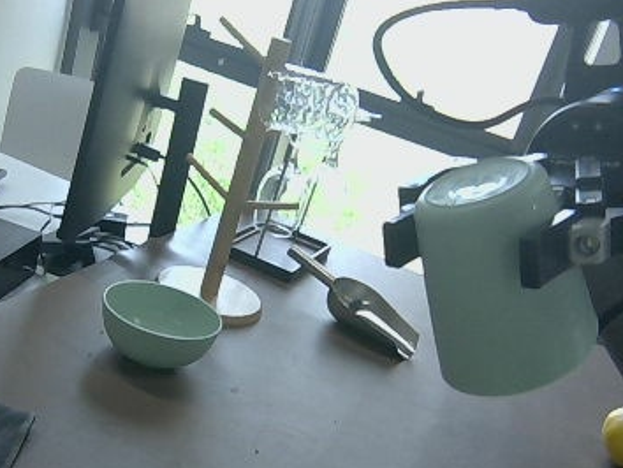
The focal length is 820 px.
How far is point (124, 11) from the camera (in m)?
1.05
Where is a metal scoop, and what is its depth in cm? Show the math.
Location: (358, 307)
Edge pixels: (339, 321), (361, 283)
Apparent size = √((361 - 339)² + (321 - 283)²) = 44 px
Real size ≈ 6.9 cm
Distance from the camera = focal length · real size / apparent size = 820 · 6.9 / 44 = 128.6 cm
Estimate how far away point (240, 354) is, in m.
1.16
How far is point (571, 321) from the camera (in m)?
0.40
